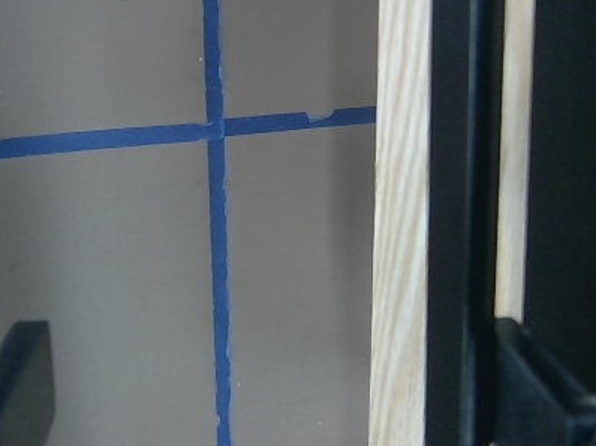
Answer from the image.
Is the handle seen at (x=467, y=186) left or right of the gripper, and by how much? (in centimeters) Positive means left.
-3.5
